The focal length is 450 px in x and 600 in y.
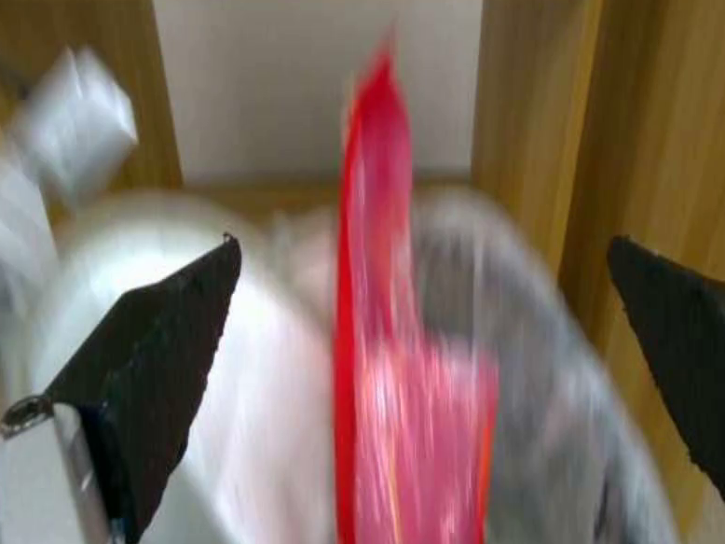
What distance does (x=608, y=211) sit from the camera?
0.562m

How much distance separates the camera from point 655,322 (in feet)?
0.339

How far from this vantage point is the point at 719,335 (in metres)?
0.084

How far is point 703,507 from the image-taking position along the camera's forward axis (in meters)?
0.441

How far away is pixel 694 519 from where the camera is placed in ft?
1.462
